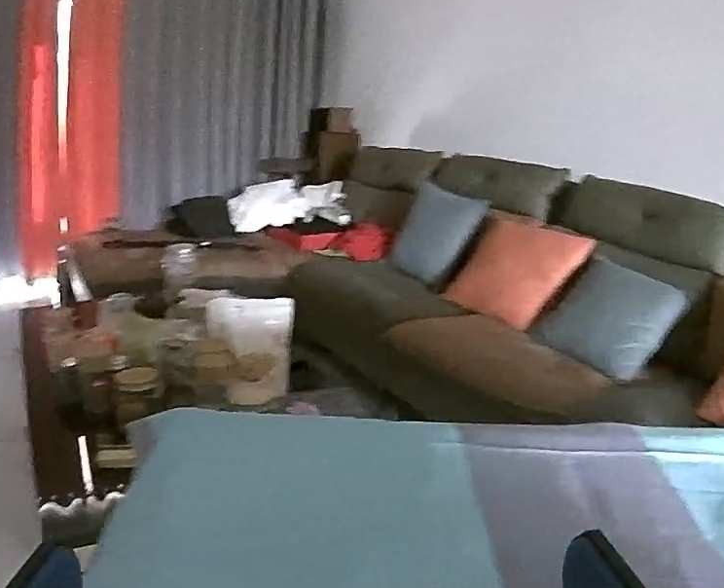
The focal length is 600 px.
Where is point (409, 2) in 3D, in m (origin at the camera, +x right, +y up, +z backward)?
(0.298, 1.737, -3.251)

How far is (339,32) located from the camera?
12.801 feet

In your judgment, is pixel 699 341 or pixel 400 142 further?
pixel 400 142

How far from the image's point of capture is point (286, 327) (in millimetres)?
1186

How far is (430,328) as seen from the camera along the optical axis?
1827 mm

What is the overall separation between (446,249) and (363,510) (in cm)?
205.0

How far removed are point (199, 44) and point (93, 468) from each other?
3276 mm

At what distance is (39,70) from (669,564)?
3.792 m

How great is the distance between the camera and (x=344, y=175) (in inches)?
145.35

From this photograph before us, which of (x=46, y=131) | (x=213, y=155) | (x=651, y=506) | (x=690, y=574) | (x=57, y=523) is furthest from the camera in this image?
(x=213, y=155)

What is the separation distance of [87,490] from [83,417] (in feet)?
0.921

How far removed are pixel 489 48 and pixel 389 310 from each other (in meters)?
1.581

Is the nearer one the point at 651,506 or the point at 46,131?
the point at 651,506

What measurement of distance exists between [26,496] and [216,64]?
3013mm

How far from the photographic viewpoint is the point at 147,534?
0.312 metres

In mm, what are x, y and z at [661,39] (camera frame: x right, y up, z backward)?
(1149, 1007, -1950)

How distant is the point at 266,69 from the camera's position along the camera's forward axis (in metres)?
3.803

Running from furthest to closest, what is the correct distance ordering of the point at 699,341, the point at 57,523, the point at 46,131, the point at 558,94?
1. the point at 46,131
2. the point at 558,94
3. the point at 699,341
4. the point at 57,523

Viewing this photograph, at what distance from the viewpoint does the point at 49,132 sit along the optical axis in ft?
10.452

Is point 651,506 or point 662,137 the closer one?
point 651,506

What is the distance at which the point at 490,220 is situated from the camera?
7.513 ft

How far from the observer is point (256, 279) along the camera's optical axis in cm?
239.0

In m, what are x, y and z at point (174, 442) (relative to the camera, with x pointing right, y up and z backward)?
(-0.138, -0.108, -0.416)
